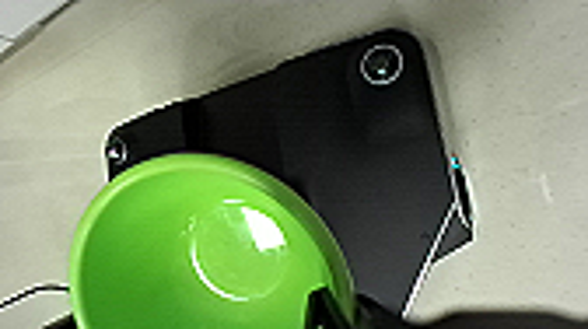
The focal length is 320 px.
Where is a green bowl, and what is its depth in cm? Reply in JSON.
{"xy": [208, 253], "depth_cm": 17.4}
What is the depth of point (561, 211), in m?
0.59
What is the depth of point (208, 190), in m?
0.17
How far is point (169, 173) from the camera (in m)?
0.15
